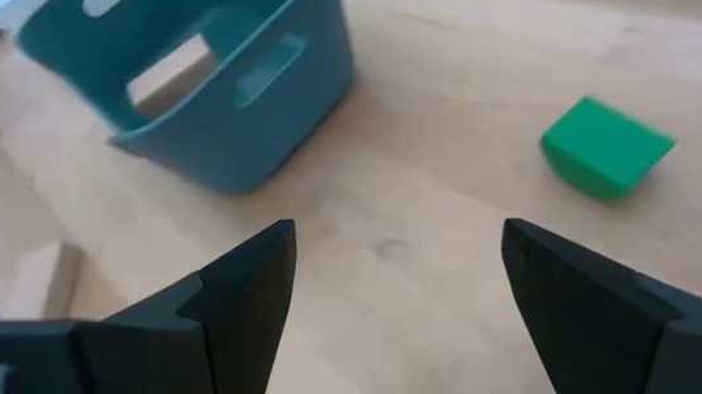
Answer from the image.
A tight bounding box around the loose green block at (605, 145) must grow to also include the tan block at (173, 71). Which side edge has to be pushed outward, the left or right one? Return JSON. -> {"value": "left"}
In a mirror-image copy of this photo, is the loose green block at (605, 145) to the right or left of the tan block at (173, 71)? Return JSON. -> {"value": "left"}
